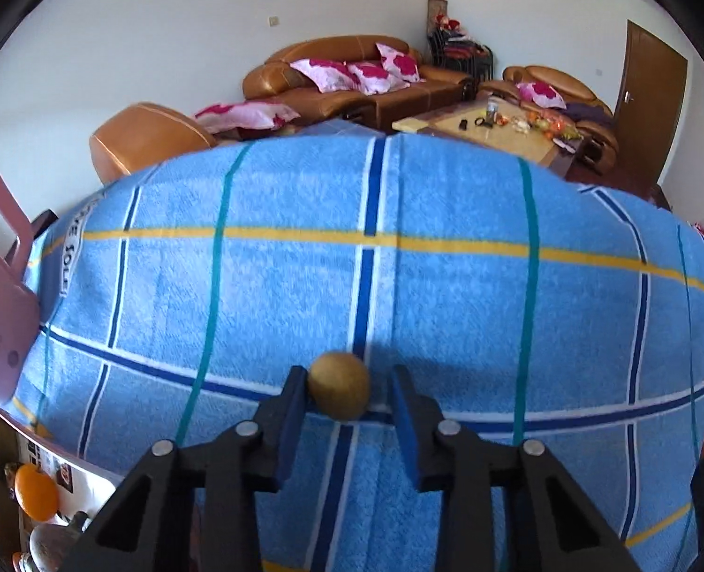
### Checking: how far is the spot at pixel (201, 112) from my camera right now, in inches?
43.3 in

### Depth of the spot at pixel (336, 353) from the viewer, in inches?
4.4 in

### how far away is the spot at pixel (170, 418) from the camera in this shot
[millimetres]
112 mm

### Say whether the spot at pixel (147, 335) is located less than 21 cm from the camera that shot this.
yes

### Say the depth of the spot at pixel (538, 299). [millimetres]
113 mm

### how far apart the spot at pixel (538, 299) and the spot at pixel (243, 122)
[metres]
1.181 m

